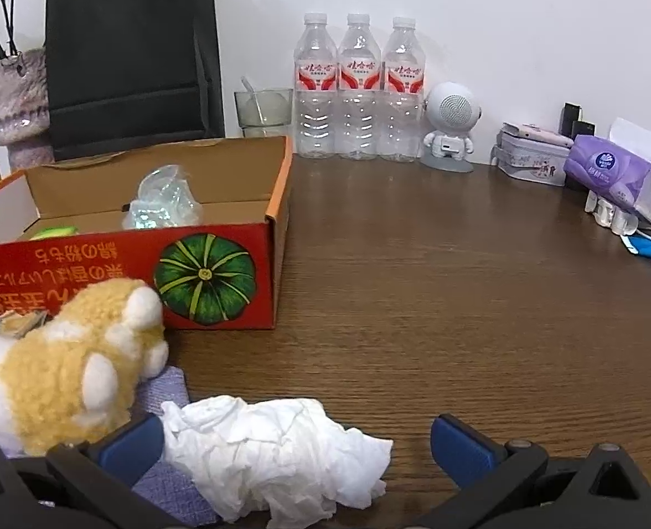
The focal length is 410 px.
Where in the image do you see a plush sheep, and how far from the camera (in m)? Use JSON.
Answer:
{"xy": [48, 369], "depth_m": 0.128}

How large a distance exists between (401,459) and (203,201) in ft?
1.151

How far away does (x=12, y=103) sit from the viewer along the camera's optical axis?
1.555 feet

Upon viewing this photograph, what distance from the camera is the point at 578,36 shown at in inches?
20.87

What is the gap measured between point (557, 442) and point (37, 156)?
0.751 m

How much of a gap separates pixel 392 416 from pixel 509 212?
34.8 cm

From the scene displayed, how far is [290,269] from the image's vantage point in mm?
314

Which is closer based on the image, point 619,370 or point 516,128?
point 619,370

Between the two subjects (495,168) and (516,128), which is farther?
(495,168)

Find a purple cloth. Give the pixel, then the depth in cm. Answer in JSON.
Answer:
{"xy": [172, 491], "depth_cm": 13.8}

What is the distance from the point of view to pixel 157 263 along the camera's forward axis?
0.217 meters

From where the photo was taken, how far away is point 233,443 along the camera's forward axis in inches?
5.40

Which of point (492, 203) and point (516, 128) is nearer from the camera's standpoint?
point (492, 203)

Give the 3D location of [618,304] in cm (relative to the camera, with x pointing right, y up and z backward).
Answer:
(25.2, -2.5, -28.7)

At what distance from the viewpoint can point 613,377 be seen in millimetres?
212

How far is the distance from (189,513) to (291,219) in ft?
0.997

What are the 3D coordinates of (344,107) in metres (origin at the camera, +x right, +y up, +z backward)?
(0.030, 0.233, -0.578)

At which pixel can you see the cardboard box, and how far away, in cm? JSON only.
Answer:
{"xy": [75, 275], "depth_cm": 21.7}

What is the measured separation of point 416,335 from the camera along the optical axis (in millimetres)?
246

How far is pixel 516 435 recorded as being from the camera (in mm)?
178

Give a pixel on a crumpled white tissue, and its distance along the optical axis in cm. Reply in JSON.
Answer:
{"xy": [280, 455], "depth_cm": 13.7}
